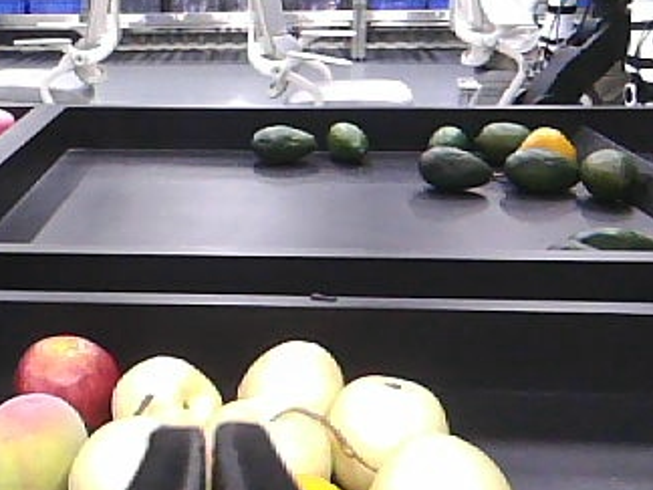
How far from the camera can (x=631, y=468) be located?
2.307ft

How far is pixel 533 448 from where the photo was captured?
28.52 inches

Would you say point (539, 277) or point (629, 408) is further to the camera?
point (539, 277)

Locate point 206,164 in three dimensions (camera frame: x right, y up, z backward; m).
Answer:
(-0.177, 0.119, -1.459)

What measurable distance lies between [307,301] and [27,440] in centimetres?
26.9

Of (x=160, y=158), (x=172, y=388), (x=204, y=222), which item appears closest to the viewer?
(x=172, y=388)

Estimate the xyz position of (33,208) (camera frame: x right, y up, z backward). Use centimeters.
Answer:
(-36.9, 4.6, -122.3)

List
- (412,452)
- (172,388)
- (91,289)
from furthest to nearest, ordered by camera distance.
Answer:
1. (91,289)
2. (172,388)
3. (412,452)

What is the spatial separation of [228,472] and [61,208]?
3.844ft

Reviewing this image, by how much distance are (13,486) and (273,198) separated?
74.5cm

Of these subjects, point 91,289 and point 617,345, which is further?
point 91,289

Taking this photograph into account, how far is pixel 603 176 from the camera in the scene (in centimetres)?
129.7

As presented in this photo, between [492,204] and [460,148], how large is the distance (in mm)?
189

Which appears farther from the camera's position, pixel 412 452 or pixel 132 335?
pixel 132 335

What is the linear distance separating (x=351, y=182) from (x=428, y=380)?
0.612 metres

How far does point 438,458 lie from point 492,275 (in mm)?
352

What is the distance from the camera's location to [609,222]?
1232 millimetres

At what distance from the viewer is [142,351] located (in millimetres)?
787

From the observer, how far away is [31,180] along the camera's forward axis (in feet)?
4.247

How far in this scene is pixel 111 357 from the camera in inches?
28.21

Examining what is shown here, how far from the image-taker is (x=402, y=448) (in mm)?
581

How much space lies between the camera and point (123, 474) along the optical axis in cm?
54.3

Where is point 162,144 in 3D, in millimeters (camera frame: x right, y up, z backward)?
(-257, 158, -1543)
